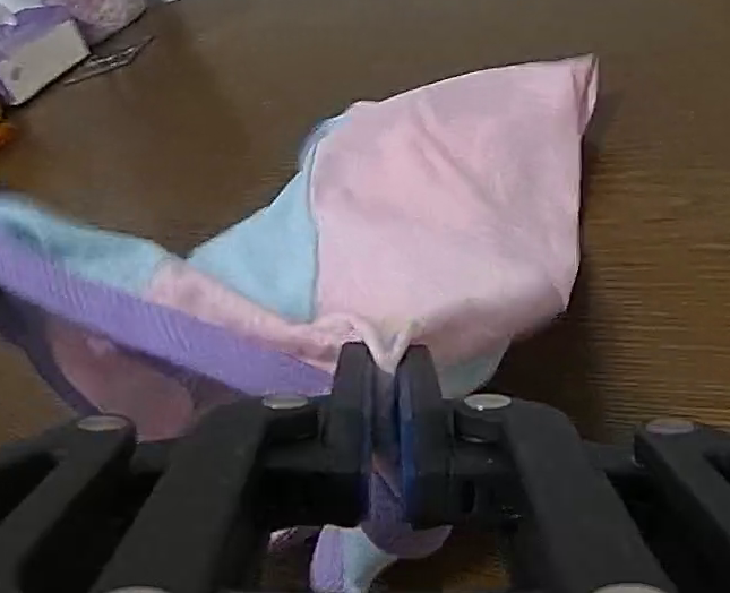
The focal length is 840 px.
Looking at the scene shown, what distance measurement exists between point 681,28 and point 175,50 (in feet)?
1.53

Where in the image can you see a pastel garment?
(445, 207)

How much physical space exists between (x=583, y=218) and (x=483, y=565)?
156mm

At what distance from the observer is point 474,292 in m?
0.22

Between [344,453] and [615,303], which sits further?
[615,303]

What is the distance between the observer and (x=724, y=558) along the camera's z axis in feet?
0.22

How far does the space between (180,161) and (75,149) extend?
151mm

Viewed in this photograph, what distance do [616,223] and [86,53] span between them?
2.203 feet

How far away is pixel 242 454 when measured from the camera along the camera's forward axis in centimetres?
8.9

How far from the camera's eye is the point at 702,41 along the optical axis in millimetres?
373

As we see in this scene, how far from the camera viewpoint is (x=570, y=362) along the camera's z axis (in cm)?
27.0

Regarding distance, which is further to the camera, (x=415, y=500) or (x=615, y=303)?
(x=615, y=303)

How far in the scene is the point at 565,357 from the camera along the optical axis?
0.27 meters

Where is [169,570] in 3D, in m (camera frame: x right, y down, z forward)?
(-0.016, 0.023, 0.065)

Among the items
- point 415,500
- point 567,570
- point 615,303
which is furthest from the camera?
point 615,303

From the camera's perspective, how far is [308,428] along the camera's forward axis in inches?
4.18

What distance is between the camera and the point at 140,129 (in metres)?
0.59

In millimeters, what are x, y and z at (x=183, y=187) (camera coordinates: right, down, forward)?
(-107, -63, 490)
